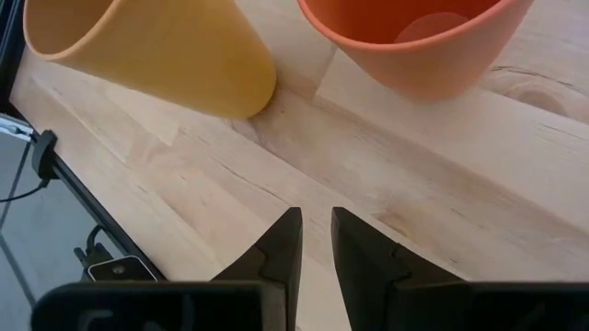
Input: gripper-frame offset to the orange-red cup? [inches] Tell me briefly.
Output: It's 1.0 in right, 2.3 in up and 0.4 in back.
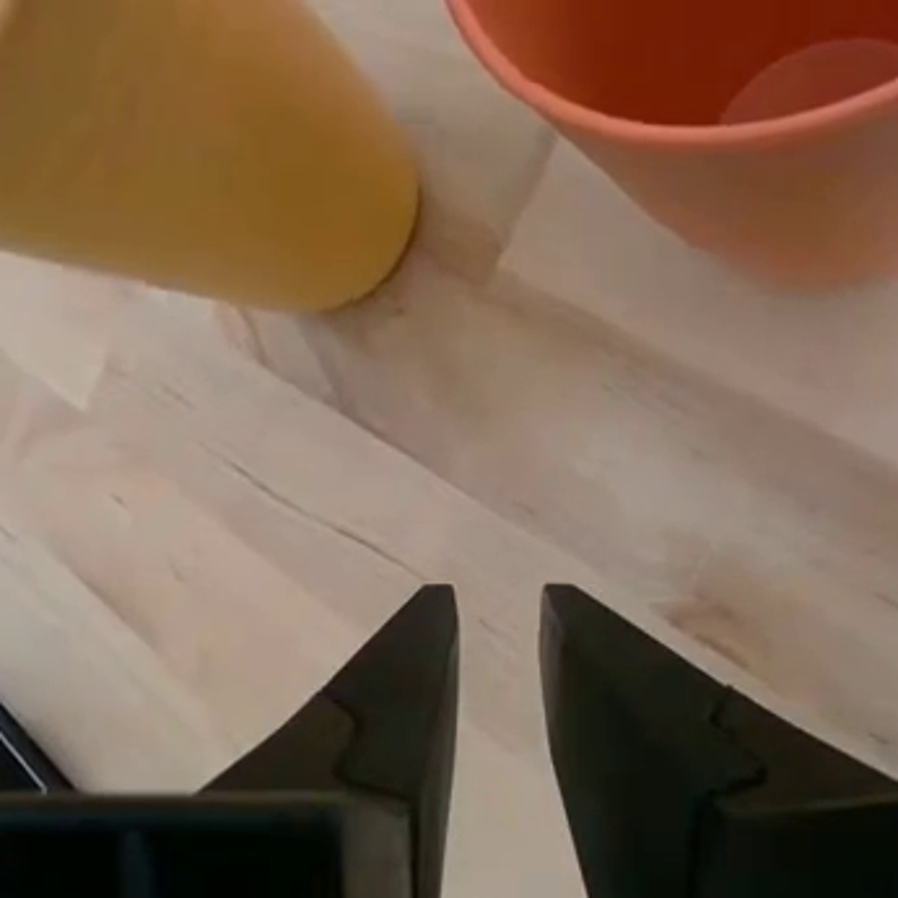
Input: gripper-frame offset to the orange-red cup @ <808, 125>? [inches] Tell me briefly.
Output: It's 1.0 in right, 2.3 in up and 0.4 in back.
